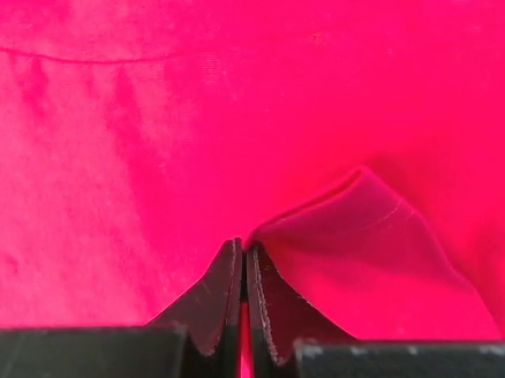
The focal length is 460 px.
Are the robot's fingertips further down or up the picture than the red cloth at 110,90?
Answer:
Down
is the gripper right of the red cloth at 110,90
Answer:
Yes
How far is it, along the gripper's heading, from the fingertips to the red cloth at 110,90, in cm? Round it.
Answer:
5 cm
